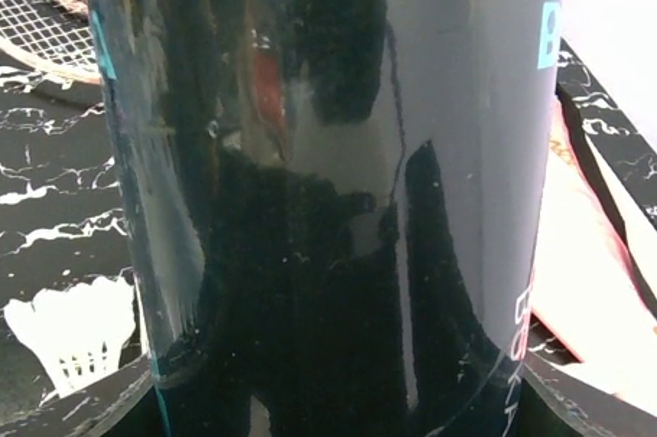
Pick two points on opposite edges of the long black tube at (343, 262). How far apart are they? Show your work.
Real size ~ 6.0 cm
Opposite edges: (135, 262), (530, 262)
Size in the image = 530 - 135 = 395 px
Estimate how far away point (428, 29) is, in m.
0.064
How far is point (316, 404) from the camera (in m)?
0.078
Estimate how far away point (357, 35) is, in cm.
6.2
